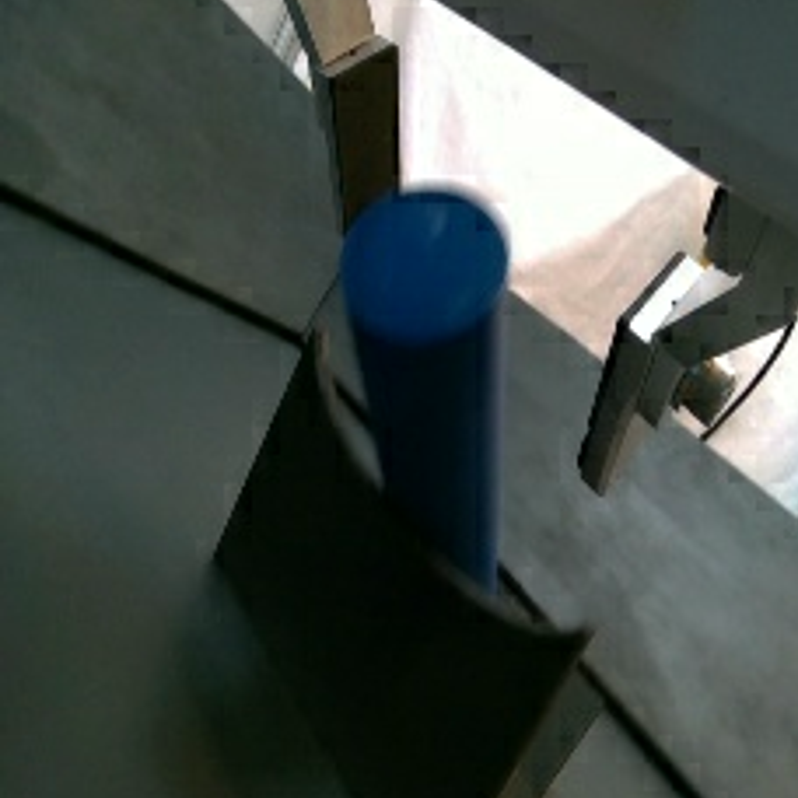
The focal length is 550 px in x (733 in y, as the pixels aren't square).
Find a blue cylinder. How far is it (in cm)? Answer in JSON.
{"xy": [425, 274], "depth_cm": 12.7}
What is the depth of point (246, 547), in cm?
19.6
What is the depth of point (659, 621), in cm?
36.4
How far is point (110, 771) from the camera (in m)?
0.122
